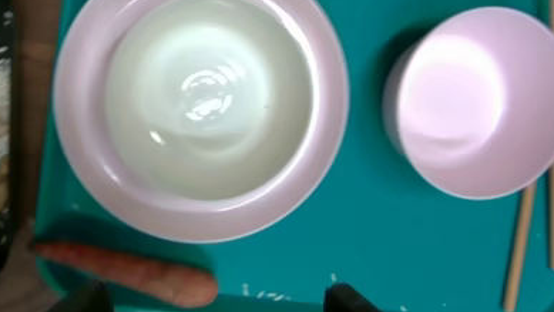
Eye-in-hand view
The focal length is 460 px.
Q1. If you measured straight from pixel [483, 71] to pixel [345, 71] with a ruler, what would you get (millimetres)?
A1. about 110mm

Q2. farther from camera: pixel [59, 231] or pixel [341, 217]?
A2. pixel [341, 217]

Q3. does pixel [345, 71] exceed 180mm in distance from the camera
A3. yep

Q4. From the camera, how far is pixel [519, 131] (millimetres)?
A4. about 340mm

